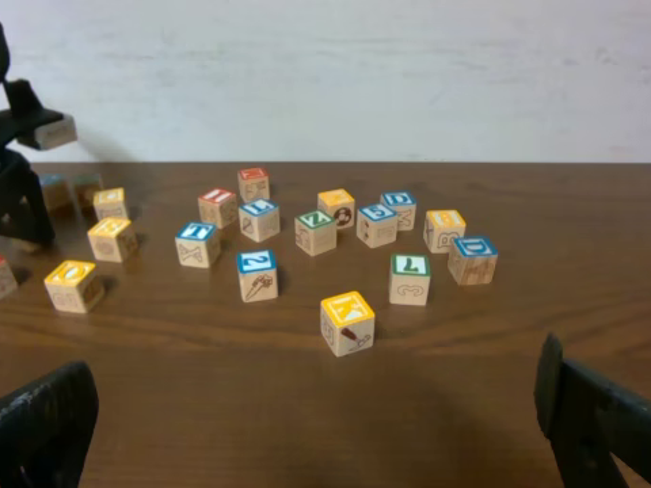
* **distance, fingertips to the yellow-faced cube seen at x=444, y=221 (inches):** 14
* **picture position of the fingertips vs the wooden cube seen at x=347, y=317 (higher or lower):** lower
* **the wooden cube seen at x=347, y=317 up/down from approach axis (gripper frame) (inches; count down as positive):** 4
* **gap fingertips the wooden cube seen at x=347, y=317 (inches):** 8
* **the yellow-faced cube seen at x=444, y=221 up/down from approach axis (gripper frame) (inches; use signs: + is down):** 3
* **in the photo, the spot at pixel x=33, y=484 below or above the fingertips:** below
